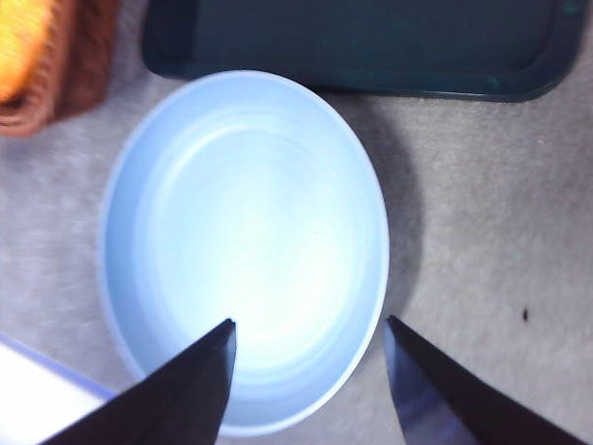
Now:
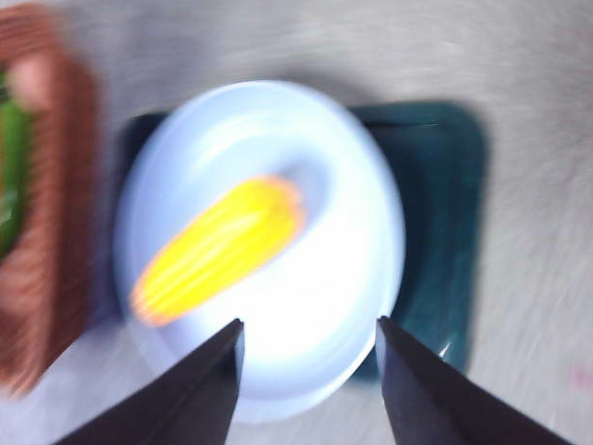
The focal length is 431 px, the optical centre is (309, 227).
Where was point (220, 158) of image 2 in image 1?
out of view
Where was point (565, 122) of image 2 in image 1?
out of view
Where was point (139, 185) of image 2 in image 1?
out of view
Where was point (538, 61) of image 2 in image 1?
out of view
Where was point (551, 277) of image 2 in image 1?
out of view
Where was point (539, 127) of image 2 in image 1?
out of view
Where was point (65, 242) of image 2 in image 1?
out of view
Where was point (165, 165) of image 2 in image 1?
out of view
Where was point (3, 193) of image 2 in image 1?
out of view
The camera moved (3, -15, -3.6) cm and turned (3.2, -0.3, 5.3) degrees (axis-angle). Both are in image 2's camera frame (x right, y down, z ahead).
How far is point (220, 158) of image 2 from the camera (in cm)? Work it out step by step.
Same point in image 1: out of view, so can't triangulate
Depth by eye ≈ 29.4 cm
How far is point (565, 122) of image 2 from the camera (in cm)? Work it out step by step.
Same point in image 1: out of view, so can't triangulate
Depth by eye ≈ 20.6 cm
